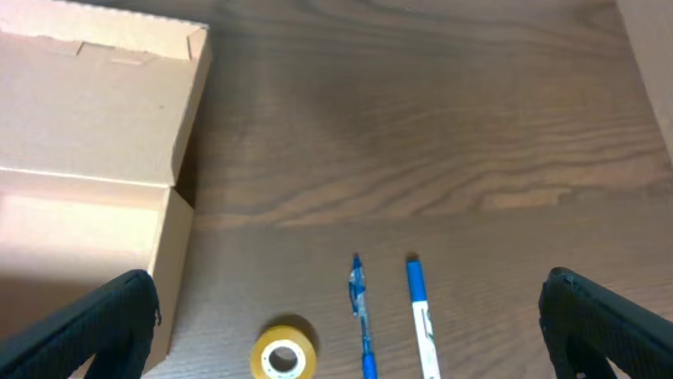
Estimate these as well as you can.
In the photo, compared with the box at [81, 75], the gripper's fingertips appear lower.
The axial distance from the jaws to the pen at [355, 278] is 24 cm.
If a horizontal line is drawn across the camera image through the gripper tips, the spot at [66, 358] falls below it.
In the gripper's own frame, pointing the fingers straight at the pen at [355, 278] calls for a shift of 1 cm to the right and 20 cm down.
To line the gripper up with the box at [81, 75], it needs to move 23 cm to the left.
